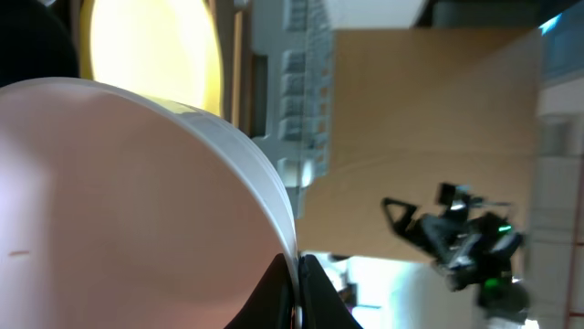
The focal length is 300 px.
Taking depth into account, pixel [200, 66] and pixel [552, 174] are 3264 millimetres apart.
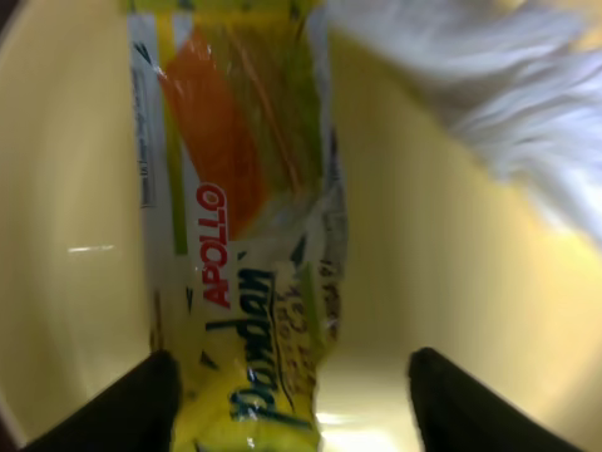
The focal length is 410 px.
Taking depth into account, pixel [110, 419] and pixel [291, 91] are 77 millimetres apart.
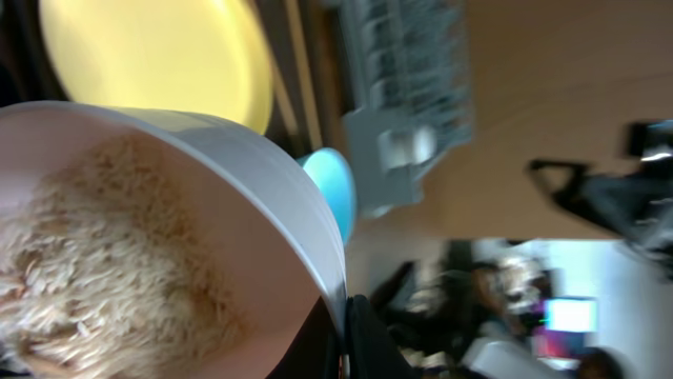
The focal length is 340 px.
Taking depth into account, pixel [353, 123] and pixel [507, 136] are 599 millimetres apart.
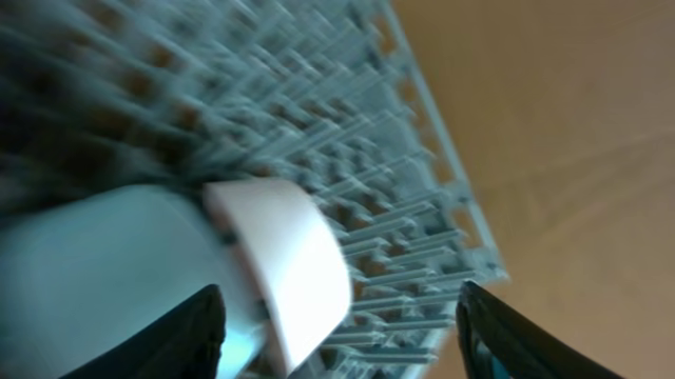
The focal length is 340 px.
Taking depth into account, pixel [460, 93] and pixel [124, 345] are 524 millimetres apart.
